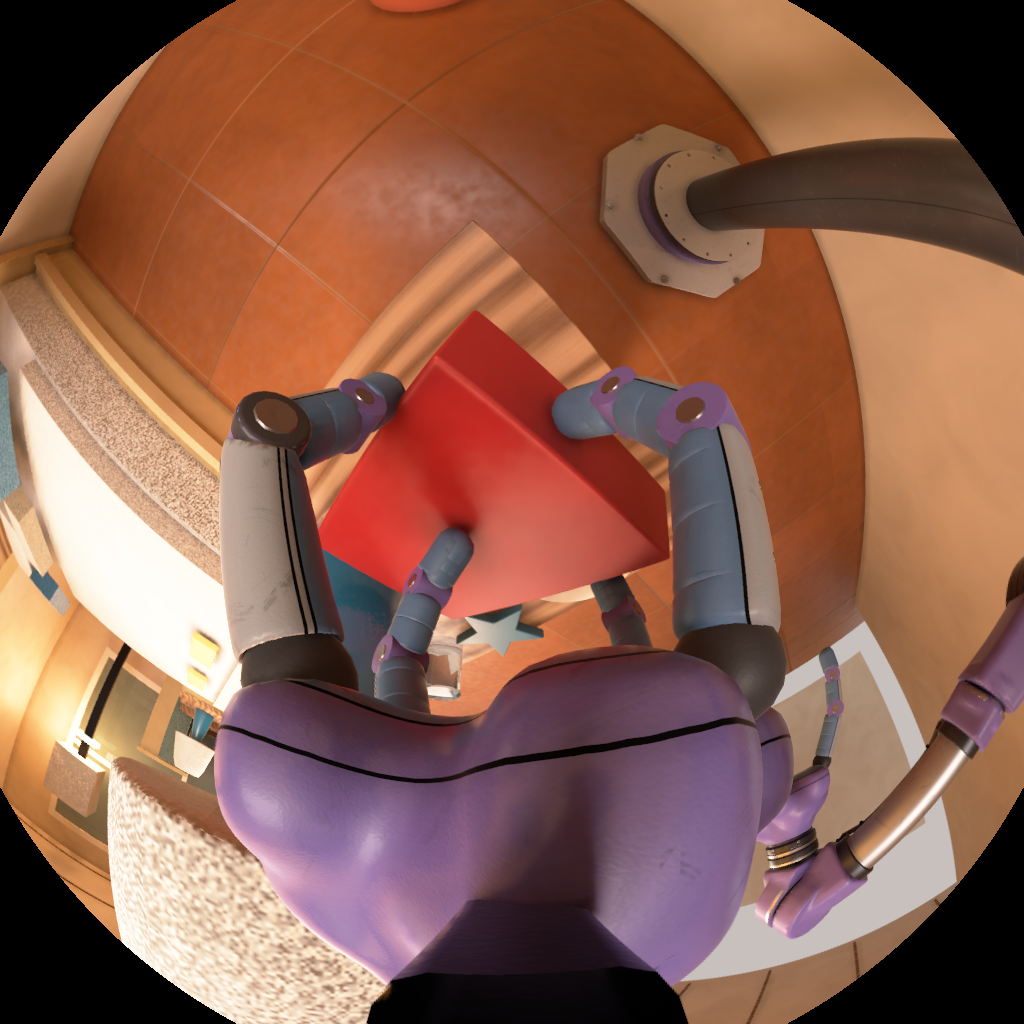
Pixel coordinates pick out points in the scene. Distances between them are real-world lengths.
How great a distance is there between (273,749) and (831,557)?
8.411 feet

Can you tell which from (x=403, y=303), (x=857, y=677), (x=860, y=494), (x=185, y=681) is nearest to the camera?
(x=403, y=303)

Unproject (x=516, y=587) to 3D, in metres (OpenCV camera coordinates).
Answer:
(0.003, 0.051, 0.232)

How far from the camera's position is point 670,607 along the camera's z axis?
167.9 cm

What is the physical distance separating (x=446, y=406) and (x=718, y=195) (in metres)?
0.806

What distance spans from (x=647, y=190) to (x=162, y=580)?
1.825 metres

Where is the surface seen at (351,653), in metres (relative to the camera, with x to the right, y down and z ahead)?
(-0.139, 0.123, 0.265)

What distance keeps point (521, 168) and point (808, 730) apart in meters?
6.187

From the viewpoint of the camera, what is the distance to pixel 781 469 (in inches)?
45.70

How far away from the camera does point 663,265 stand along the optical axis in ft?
2.331

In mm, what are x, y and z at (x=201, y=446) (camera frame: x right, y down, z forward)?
(-963, -203, 772)

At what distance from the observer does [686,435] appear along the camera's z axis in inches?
2.98

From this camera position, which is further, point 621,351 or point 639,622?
point 621,351

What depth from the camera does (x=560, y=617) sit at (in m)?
1.673

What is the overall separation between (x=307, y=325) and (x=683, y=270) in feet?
3.551

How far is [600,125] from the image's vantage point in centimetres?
48.8

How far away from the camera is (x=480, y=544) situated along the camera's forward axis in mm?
198

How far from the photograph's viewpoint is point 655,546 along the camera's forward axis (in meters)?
0.166

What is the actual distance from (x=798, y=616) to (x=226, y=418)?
11.526 ft

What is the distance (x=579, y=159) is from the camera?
56.4cm

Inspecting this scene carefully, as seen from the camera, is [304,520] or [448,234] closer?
[304,520]

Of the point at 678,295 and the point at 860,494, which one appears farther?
the point at 860,494

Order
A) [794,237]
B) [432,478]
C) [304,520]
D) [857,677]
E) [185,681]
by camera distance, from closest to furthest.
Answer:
[304,520], [432,478], [794,237], [185,681], [857,677]
